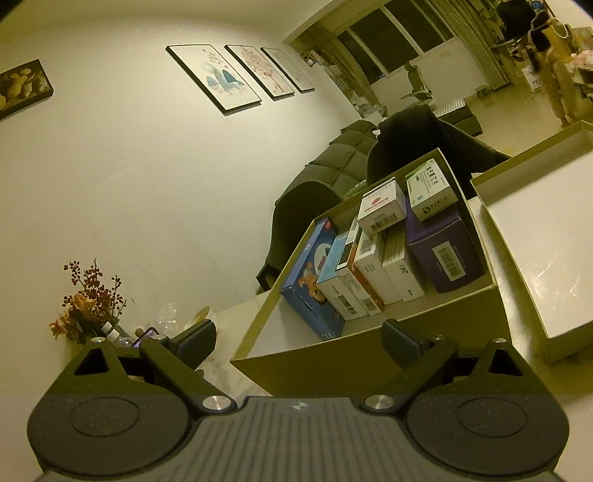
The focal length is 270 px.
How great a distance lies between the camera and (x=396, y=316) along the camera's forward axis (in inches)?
12.66

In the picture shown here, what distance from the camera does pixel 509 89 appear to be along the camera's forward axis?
2.65 m

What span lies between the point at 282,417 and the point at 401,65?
16.652ft

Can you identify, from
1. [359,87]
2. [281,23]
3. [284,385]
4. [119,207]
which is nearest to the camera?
[284,385]

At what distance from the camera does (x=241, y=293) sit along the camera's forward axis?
3.793 ft

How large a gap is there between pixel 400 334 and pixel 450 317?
0.06 m

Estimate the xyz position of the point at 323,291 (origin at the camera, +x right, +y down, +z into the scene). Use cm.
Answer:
(3.2, 4.4, 36.5)

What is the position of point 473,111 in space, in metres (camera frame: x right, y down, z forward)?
(2.394, -2.012, 2.879)

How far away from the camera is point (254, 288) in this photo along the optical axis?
4.004ft

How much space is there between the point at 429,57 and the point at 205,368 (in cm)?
488.9

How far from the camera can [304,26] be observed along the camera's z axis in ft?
9.10

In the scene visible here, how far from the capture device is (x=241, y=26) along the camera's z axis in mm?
2254

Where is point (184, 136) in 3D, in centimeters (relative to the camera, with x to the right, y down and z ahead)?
(-56.8, -60.4, 121.1)

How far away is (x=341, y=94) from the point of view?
11.147 ft

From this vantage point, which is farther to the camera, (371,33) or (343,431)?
(371,33)

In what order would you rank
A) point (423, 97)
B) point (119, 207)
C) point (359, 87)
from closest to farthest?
1. point (119, 207)
2. point (423, 97)
3. point (359, 87)

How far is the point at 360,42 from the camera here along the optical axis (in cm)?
361.4

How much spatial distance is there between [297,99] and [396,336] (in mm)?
2747

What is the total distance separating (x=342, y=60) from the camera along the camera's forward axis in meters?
3.81

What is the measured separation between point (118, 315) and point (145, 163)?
25.89 inches

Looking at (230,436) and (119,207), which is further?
(119,207)

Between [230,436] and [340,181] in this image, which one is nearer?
[230,436]

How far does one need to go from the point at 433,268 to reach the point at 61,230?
1.02 m
